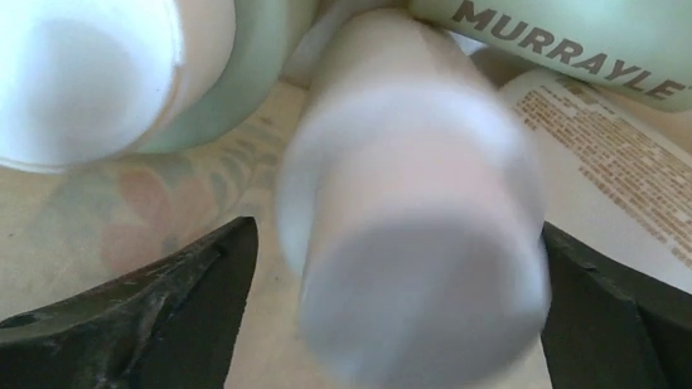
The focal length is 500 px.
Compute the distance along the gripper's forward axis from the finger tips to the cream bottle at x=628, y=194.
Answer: Around 1.7cm to go.
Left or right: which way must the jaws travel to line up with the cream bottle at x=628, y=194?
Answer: Right, that's it.
